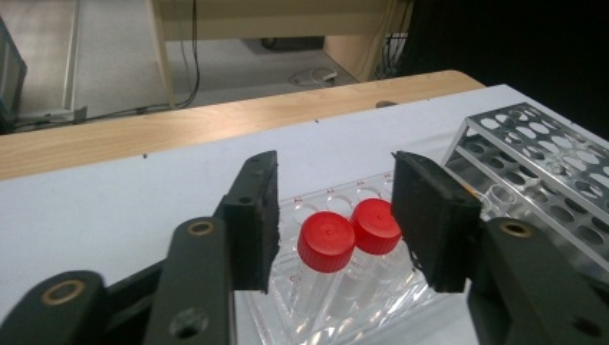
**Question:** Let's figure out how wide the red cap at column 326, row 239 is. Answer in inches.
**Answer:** The red cap at column 326, row 239: about 0.8 inches.

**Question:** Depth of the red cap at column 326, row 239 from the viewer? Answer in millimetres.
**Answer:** Depth: 112 millimetres.

